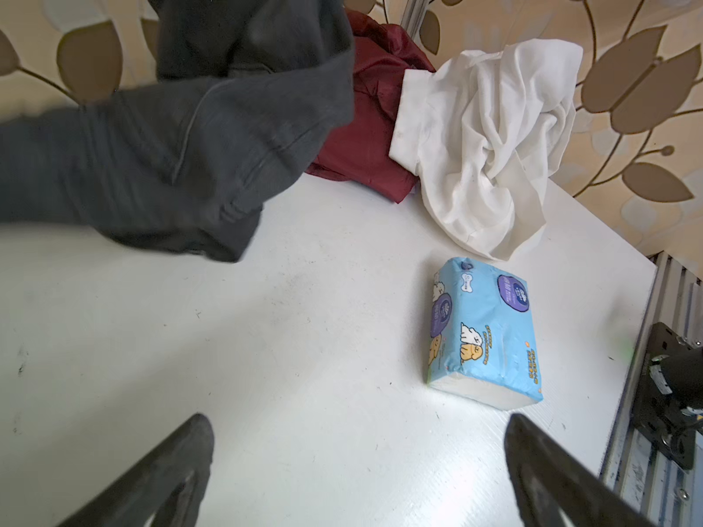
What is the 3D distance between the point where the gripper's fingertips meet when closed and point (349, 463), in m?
0.20

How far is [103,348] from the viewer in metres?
0.27

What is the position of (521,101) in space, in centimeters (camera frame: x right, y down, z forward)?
(23.9, -21.2, 40.1)

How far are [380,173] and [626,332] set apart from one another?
0.43m

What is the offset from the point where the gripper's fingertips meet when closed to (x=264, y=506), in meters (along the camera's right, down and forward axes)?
(-0.071, 0.128, 0.140)

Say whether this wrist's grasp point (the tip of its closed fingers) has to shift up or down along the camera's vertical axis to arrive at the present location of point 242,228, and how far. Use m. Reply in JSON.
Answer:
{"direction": "up", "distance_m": 0.086}

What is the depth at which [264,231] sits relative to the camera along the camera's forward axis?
1.207 feet

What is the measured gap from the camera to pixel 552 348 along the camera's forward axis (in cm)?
37.9

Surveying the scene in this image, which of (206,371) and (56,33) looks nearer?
(206,371)

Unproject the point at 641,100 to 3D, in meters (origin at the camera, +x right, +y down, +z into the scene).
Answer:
(0.521, -0.274, 0.508)

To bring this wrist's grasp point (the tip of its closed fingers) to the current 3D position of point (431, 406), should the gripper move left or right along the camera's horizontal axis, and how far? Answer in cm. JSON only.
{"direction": "right", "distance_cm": 8.1}

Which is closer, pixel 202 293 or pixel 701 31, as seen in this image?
pixel 202 293

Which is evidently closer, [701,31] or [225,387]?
[225,387]

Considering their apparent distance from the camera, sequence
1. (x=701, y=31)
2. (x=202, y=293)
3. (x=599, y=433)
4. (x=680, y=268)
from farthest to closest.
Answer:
(x=680, y=268) > (x=701, y=31) > (x=599, y=433) > (x=202, y=293)

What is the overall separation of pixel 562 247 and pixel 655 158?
0.853 ft

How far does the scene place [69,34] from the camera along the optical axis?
1.183 feet

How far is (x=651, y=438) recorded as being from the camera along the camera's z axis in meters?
0.34

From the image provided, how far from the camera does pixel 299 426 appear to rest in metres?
0.27

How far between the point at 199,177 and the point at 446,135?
0.38 meters

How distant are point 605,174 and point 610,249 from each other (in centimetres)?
16.8

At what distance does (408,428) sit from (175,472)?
255mm

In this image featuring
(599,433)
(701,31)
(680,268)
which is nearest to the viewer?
(599,433)

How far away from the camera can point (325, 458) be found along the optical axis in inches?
10.22

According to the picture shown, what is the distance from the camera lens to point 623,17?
0.48m

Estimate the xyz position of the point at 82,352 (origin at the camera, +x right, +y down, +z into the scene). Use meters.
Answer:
(-0.230, 0.071, 0.260)

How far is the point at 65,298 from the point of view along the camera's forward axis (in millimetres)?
278

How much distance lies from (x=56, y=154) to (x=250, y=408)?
9.58 inches
